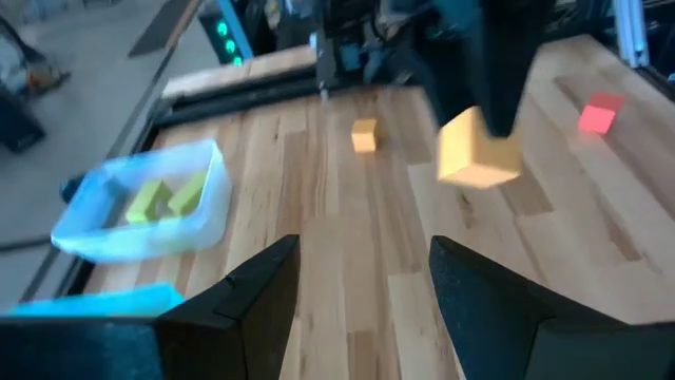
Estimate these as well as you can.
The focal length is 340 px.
Q1. The orange block @ (x=479, y=157) less wide than 3 inches?
A1. Yep

Q2. Between the teal bin @ (x=151, y=300) and the orange block @ (x=479, y=157), which is further from where the shot was taken?
A2. The teal bin

